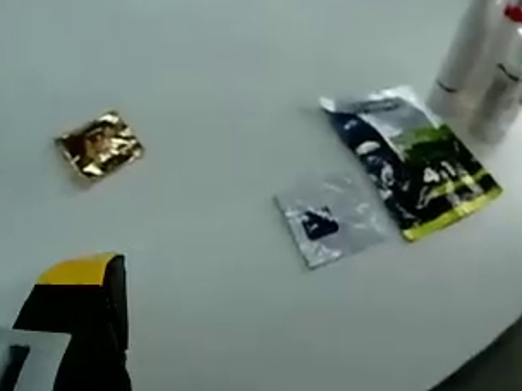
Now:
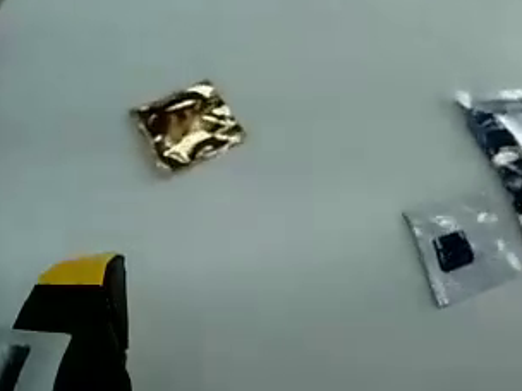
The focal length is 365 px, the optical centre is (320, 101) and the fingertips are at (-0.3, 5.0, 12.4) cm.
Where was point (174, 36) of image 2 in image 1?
[86, 77]
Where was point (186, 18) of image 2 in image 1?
[96, 61]
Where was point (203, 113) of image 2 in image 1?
[111, 136]
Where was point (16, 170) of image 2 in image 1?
out of view
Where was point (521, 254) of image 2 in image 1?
[385, 223]
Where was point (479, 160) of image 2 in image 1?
[343, 151]
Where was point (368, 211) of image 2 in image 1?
[245, 200]
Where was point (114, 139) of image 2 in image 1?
[42, 164]
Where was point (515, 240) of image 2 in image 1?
[379, 212]
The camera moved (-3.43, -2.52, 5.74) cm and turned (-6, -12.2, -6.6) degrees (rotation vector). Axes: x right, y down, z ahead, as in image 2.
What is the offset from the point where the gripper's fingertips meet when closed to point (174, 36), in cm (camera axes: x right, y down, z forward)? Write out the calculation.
Match in image 1: (86, 77)
Lens distortion: too large to triangulate
Estimated depth ≈ 28.7 cm
Right of the camera ≈ -12.4 cm
Down from the camera ≈ -5.5 cm
Offset = (right, down, depth) − fingertips = (-12.4, -5.5, 28.7) − (-0.3, 5.0, 12.4) = (-12.1, -10.5, 16.3) cm
Between the fingers? no
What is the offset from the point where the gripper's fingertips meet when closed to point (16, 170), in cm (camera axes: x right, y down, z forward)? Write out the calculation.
Match in image 1: out of view, so can't triangulate
Estimated depth ≈ 17.6 cm
Right of the camera ≈ -20.3 cm
Down from the camera ≈ 4.6 cm
Offset = (right, down, depth) − fingertips = (-20.3, 4.6, 17.6) − (-0.3, 5.0, 12.4) = (-20.0, -0.4, 5.2) cm
Between the fingers? no
